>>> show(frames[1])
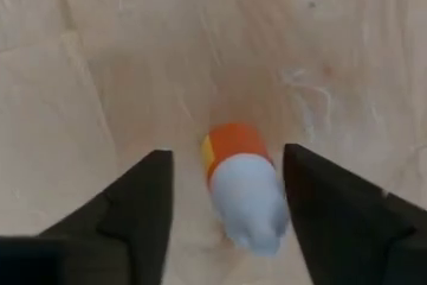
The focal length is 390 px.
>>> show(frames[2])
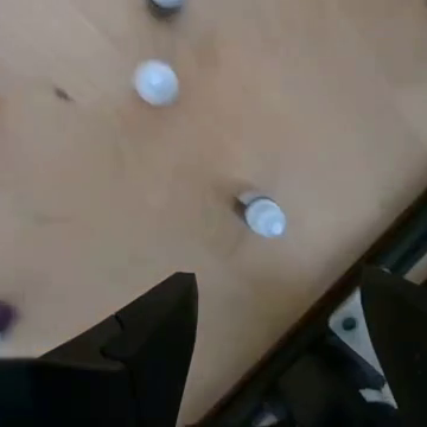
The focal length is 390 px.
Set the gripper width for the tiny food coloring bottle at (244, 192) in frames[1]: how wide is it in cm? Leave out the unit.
1.7
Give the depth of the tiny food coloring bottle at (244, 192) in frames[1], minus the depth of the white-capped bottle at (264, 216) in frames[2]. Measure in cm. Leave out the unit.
-12.9
